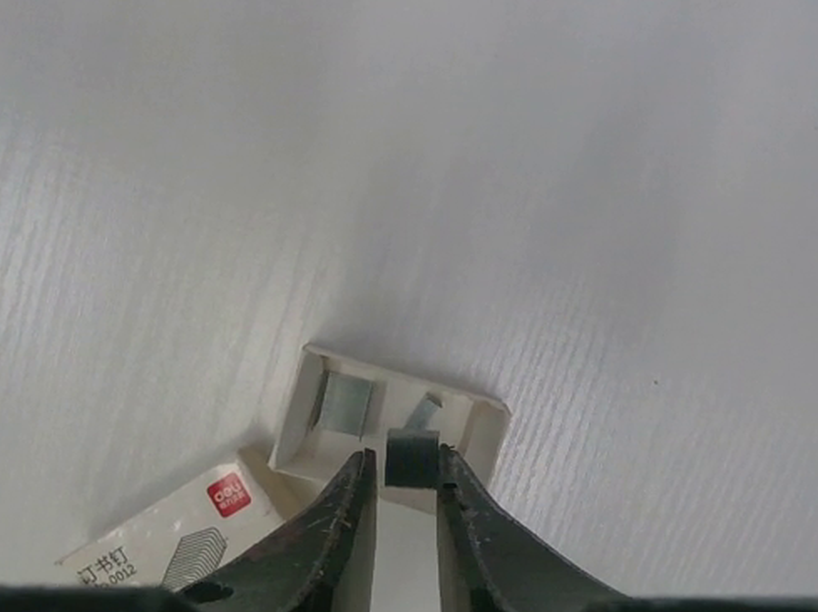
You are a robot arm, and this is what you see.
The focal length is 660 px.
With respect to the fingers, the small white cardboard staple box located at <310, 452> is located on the left.
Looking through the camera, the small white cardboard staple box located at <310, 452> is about seventeen centimetres away.
